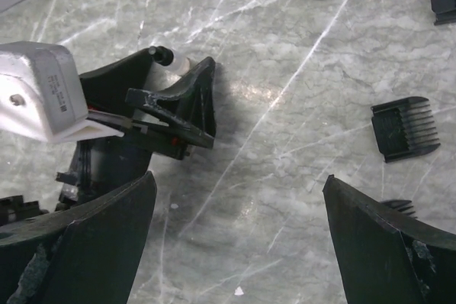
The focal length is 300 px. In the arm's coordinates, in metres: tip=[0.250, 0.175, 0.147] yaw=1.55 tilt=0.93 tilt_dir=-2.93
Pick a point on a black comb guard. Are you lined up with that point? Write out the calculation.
Black comb guard: pixel (404, 127)
Spot straight below the gripper: (288, 168)
Gap right in the picture ≈ 0.098 m
Gap up in the picture ≈ 0.036 m
Picture right, in the arm's axes = (cos(yaw), sin(yaw)) = (cos(1.55), sin(1.55)) = (0.021, 1.000)
Picture up, in the arm's axes = (-sin(yaw), cos(yaw)) = (-1.000, 0.021)
Move = gap right × picture right + gap up × picture up = 0.098 × (0.021, 1.000) + 0.036 × (-1.000, 0.021) = (-0.034, 0.099) m
Target = tip + move = (0.250, 0.175) + (-0.034, 0.099) = (0.216, 0.274) m
Length of the move = √((-0.034)² + 0.099²) = 0.105 m
Lined up (within 0.02 m)? 0.105 ≥ 0.02, so no
